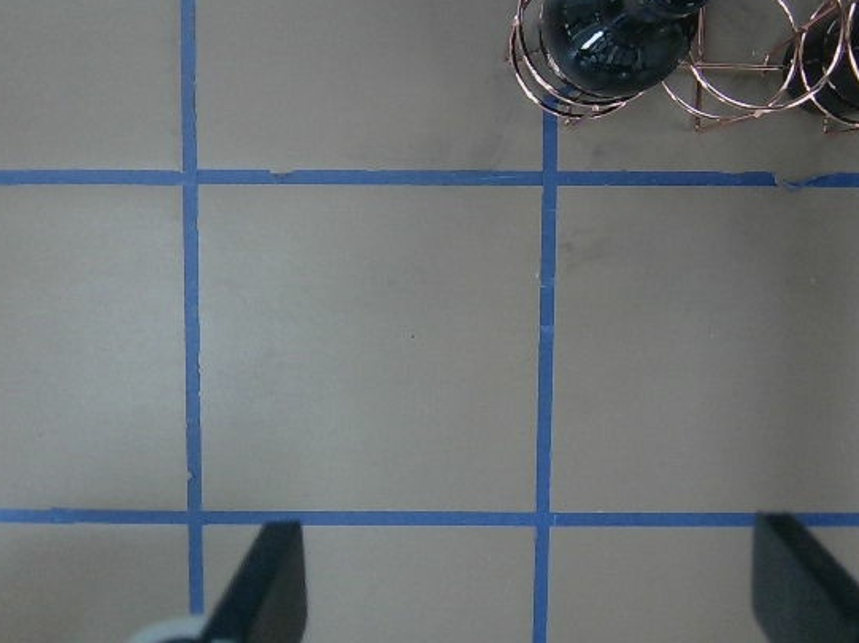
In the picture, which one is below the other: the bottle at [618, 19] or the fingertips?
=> The fingertips appear below the bottle at [618, 19] in the picture.
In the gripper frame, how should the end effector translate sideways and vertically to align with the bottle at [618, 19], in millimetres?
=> You'd move 50 millimetres to the right and 146 millimetres up.
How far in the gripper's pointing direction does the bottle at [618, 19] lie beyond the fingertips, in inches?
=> 6.3 inches in the pointing direction.
